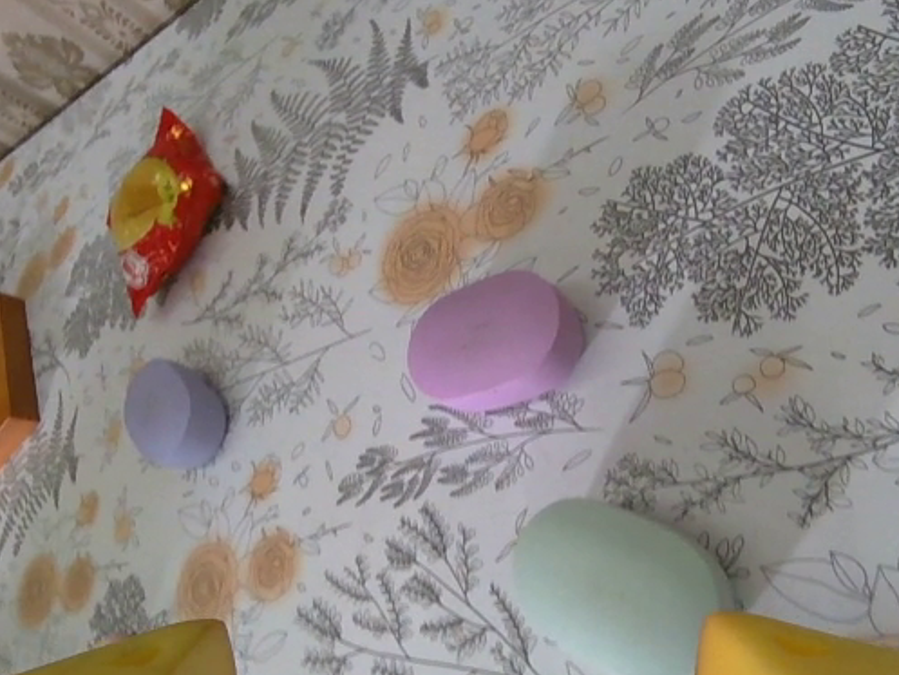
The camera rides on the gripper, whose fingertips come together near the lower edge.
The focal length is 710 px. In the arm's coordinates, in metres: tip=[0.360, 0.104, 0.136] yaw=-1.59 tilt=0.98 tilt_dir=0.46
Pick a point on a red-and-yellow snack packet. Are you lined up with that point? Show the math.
Red-and-yellow snack packet: at (165, 203)
Where the gripper would land, going straight down: (727, 659)
Gap right in the image ≈ -0.249 m
Gap up in the image ≈ 0.236 m
Image right, in the arm's axes = (cos(yaw), sin(yaw)) = (cos(-1.59), sin(-1.59)) = (-0.019, -1.000)
Image up, in the arm's axes = (-sin(yaw), cos(yaw)) = (1.000, -0.019)
Move = gap right × image right + gap up × image up = -0.249 × (-0.019, -1.000) + 0.236 × (1.000, -0.019) = (0.241, 0.245) m
Goal = tip + move = (0.360, 0.104) + (0.241, 0.245) = (0.601, 0.349) m
Distance to move = √(0.241² + 0.245²) = 0.344 m
Lined up (within 0.02 m)? 0.344 ≥ 0.02, so no
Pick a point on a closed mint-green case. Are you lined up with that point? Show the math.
Closed mint-green case: at (619, 587)
Where the gripper would land, going straight down: (727, 659)
Gap right in the image ≈ -0.016 m
Gap up in the image ≈ 0.018 m
Image right, in the arm's axes = (cos(yaw), sin(yaw)) = (cos(-1.59), sin(-1.59)) = (-0.019, -1.000)
Image up, in the arm's axes = (-sin(yaw), cos(yaw)) = (1.000, -0.019)
Move = gap right × image right + gap up × image up = -0.016 × (-0.019, -1.000) + 0.018 × (1.000, -0.019) = (0.018, 0.016) m
Goal = tip + move = (0.360, 0.104) + (0.018, 0.016) = (0.378, 0.120) m
Distance to move = √(0.018² + 0.016²) = 0.024 m
Lined up (within 0.02 m)? 0.024 ≥ 0.02, so no
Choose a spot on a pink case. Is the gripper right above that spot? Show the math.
Pink case: at (492, 337)
Where the gripper would land, going straight down: (727, 659)
Gap right in the image ≈ -0.050 m
Gap up in the image ≈ 0.098 m
Image right, in the arm's axes = (cos(yaw), sin(yaw)) = (cos(-1.59), sin(-1.59)) = (-0.019, -1.000)
Image up, in the arm's axes = (-sin(yaw), cos(yaw)) = (1.000, -0.019)
Move = gap right × image right + gap up × image up = -0.050 × (-0.019, -1.000) + 0.098 × (1.000, -0.019) = (0.099, 0.048) m
Goal = tip + move = (0.360, 0.104) + (0.099, 0.048) = (0.459, 0.152) m
Distance to move = √(0.099² + 0.048²) = 0.110 m
Lined up (within 0.02 m)? 0.110 ≥ 0.02, so no
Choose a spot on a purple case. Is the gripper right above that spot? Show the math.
Purple case: at (176, 413)
Where the gripper would land, going straight down: (727, 659)
Gap right in the image ≈ -0.215 m
Gap up in the image ≈ 0.109 m
Image right, in the arm's axes = (cos(yaw), sin(yaw)) = (cos(-1.59), sin(-1.59)) = (-0.019, -1.000)
Image up, in the arm's axes = (-sin(yaw), cos(yaw)) = (1.000, -0.019)
Move = gap right × image right + gap up × image up = -0.215 × (-0.019, -1.000) + 0.109 × (1.000, -0.019) = (0.113, 0.213) m
Goal = tip + move = (0.360, 0.104) + (0.113, 0.213) = (0.473, 0.317) m
Distance to move = √(0.113² + 0.213²) = 0.241 m
Lined up (within 0.02 m)? 0.241 ≥ 0.02, so no
